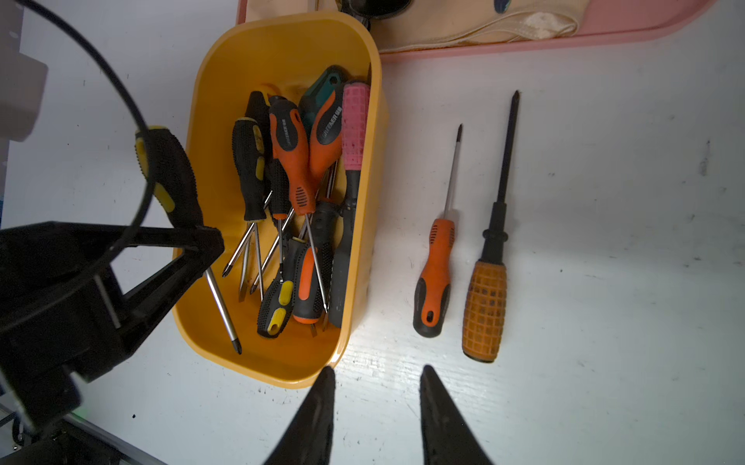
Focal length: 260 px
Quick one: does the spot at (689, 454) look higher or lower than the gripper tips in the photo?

The spot at (689, 454) is lower in the photo.

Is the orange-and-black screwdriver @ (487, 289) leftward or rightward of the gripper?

Right, no doubt.

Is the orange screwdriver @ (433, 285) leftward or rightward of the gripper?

Right, no doubt.

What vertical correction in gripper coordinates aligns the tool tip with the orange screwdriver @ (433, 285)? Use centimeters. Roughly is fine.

Go 3 centimeters down.

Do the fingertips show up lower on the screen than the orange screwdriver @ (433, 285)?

Yes.

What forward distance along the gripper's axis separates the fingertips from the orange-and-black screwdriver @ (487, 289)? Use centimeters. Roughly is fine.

Close to 8 centimeters.

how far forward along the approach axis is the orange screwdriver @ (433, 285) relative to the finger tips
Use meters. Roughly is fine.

Approx. 0.09 meters.

